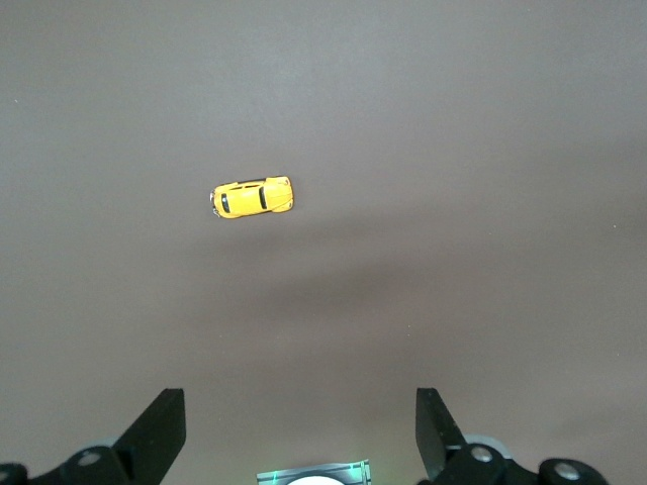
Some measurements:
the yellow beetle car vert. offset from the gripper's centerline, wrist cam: Up 9.6 centimeters.
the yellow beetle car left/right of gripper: Left.
